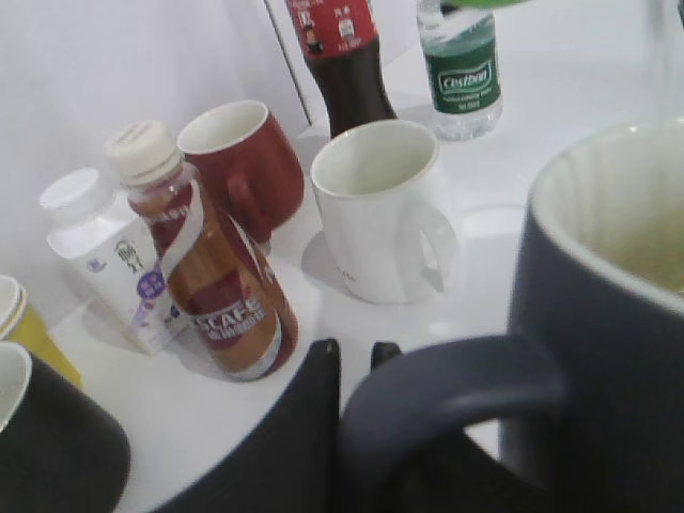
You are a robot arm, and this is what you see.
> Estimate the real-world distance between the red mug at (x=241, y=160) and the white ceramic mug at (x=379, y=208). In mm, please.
150 millimetres
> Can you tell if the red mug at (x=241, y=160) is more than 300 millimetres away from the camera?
yes
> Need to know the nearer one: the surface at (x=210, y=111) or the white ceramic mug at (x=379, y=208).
the white ceramic mug at (x=379, y=208)
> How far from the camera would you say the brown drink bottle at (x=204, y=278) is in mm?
276 millimetres
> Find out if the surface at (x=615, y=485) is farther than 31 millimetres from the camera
yes
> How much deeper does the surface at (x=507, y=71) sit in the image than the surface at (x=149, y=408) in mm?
205 millimetres
